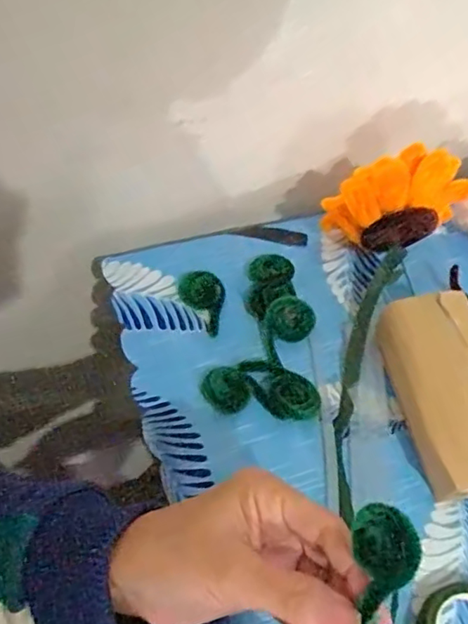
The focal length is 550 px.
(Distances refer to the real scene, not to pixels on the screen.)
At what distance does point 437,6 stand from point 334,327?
25.7cm

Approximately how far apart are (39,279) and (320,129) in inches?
11.35

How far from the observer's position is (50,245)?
482 millimetres

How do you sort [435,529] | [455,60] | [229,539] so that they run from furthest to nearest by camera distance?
[455,60]
[435,529]
[229,539]

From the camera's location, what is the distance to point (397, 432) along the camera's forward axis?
40.2 centimetres

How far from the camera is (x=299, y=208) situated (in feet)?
1.810

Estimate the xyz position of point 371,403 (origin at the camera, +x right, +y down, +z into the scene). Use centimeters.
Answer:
(9.9, 6.6, 40.7)

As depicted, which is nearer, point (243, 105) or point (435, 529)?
point (435, 529)

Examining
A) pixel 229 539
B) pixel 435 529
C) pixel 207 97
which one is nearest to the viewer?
pixel 229 539

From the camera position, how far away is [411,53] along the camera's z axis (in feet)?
1.476

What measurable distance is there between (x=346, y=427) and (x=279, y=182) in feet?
0.779

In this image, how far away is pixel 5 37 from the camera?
0.284 meters

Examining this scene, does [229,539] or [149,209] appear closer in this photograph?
[229,539]

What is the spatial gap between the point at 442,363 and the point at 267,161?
22.8cm

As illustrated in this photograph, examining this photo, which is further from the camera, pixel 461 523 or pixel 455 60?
pixel 455 60

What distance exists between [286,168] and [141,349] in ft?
0.710

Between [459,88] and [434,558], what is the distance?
38.3cm

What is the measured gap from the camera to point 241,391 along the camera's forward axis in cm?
39.8

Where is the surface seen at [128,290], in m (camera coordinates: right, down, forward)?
(-0.086, -0.018, 0.445)

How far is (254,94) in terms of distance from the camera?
0.433m

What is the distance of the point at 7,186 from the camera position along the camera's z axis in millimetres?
417

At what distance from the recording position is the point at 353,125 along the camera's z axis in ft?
1.598

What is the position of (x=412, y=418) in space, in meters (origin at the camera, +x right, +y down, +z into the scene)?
(0.126, 0.076, 0.400)
